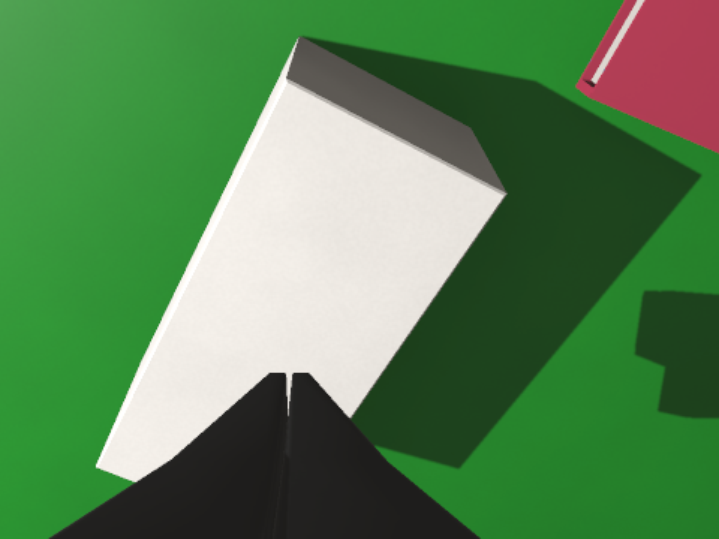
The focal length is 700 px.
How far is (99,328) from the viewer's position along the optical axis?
181mm

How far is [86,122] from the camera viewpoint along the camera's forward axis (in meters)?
0.155

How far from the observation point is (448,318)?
181mm

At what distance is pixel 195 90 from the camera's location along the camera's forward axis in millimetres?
152

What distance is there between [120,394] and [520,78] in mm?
131

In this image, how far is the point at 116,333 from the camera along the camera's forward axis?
0.596ft

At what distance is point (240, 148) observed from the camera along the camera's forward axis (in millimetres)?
159

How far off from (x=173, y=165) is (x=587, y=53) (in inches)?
3.71

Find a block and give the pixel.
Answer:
[310, 255]

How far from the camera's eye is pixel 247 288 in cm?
13.0

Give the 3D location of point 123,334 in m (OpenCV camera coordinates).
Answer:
(-0.062, 0.017, 0.182)

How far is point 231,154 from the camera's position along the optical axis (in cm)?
16.0

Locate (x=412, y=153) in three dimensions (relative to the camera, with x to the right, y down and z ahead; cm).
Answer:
(0.9, -1.9, 11.9)

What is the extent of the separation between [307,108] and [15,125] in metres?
0.081

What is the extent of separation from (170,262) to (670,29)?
12.1cm
